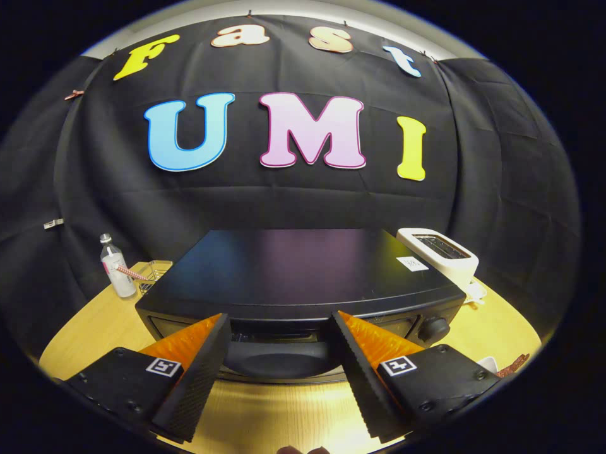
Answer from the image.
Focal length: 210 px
Operator: What's the camera depth reading for the round knob at (x=433, y=328)? Report lengths in metres.
Robot: ~0.152 m
Operator: Who is nearer to the camera, the black toaster oven at (x=293, y=272) or pixel (x=409, y=243)?
Robot: the black toaster oven at (x=293, y=272)
Operator: dist the round knob at (x=433, y=328) to the black cloth wall at (x=274, y=202)? Report lengths in metres.
Robot: ~0.596 m
Operator: From this vantage point, how far off is the black cloth wall at (x=274, y=202)? Report lengths in metres.
Robot: ~0.663 m
